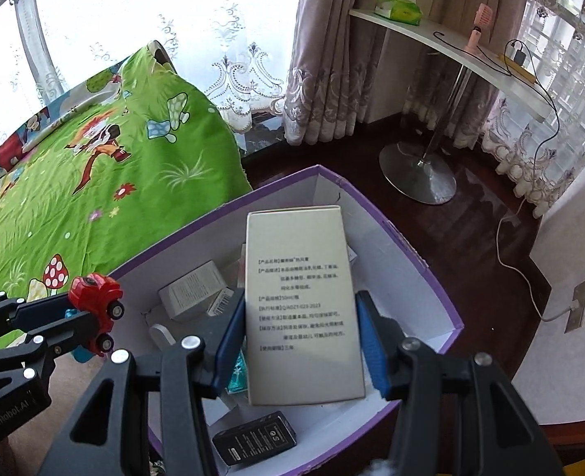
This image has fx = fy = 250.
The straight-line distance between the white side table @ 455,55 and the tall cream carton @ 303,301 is 27.7 inches.
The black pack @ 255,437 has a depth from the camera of 8.1 inches.
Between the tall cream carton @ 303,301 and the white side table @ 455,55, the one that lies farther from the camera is the white side table.
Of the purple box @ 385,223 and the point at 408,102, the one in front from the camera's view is the purple box @ 385,223.
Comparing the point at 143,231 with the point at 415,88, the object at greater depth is the point at 415,88.
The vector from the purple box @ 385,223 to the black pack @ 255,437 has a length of 10.6 inches.
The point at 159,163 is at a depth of 11.4 inches.
